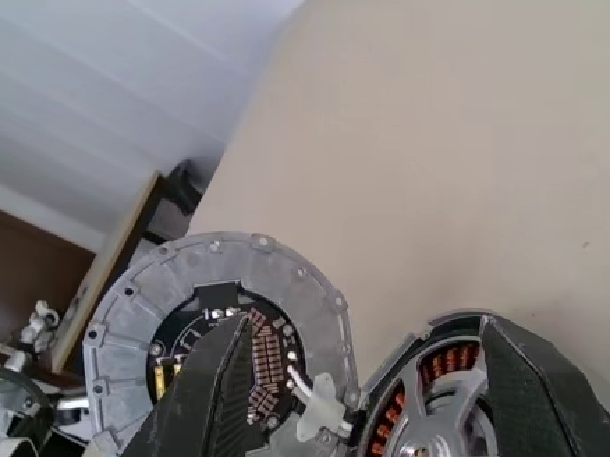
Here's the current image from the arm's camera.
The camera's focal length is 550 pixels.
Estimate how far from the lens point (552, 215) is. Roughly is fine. 0.19 m
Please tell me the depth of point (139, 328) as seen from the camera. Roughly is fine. 0.16 m
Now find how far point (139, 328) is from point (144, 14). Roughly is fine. 1.03 m
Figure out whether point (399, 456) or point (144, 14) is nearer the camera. point (399, 456)
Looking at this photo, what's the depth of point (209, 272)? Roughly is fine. 0.17 m
